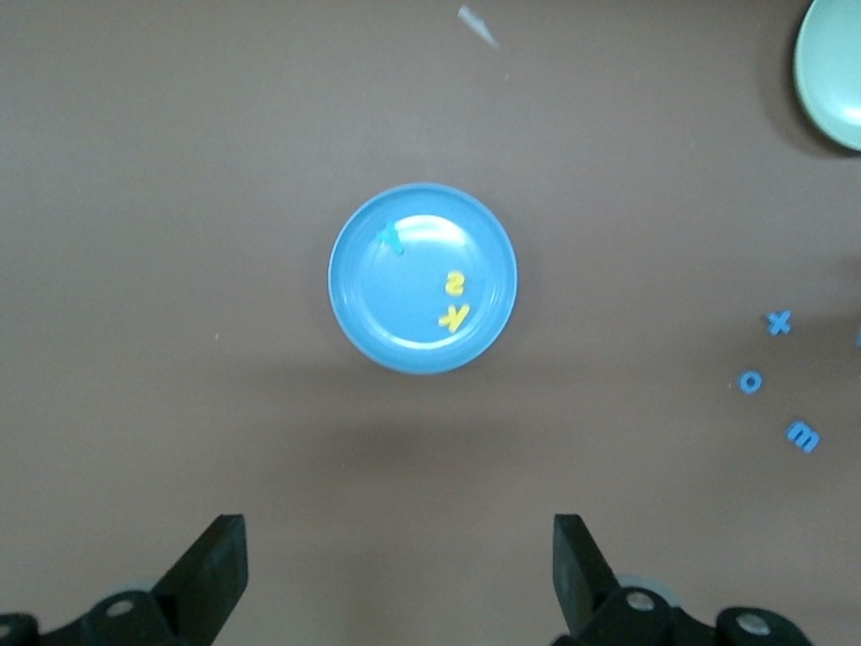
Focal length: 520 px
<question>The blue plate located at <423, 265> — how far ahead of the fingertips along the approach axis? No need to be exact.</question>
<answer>The blue plate located at <423, 265> is 16 in ahead.</answer>
